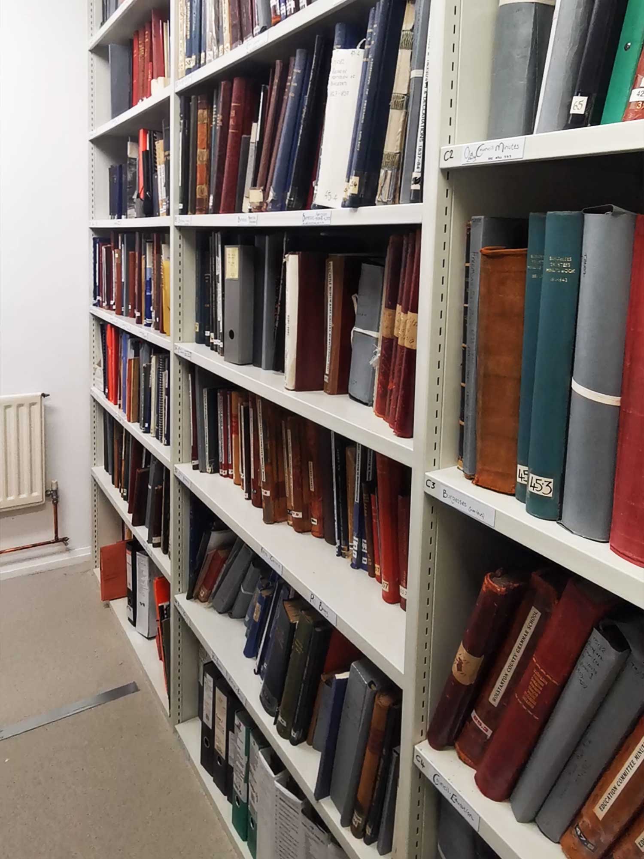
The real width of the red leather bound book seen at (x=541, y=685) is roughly 5 centimeters.
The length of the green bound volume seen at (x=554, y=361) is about 38 centimeters.
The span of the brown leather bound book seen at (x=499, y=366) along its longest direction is 32 centimeters.
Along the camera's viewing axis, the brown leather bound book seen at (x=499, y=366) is 127 centimeters out.
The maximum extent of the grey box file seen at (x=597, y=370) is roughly 39 centimeters.
